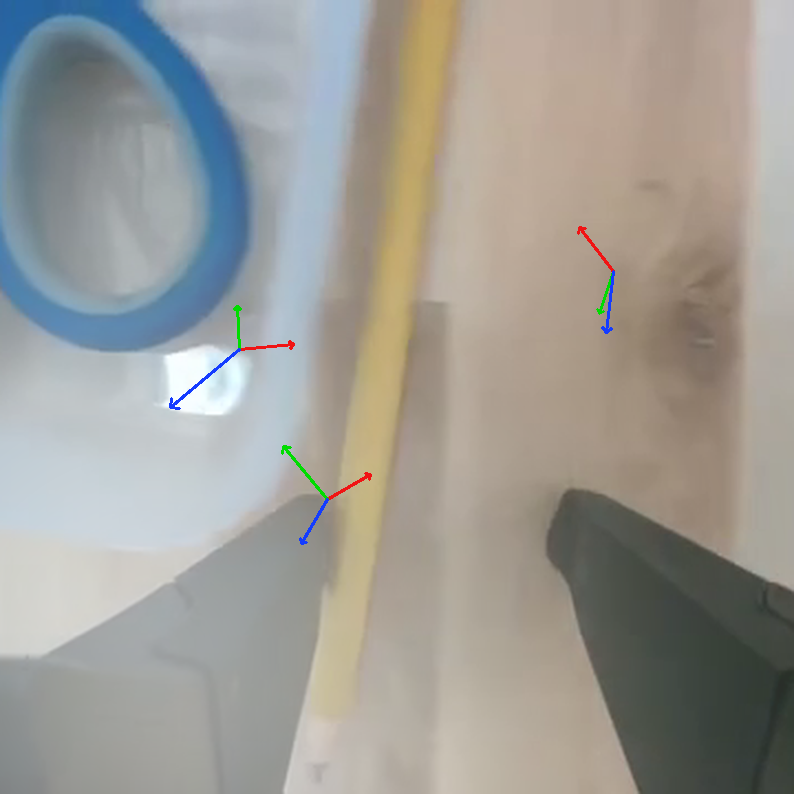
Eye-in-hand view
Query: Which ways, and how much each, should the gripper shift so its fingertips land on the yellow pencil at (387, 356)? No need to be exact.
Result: Left: 1cm / up: 3cm / back: 1cm.
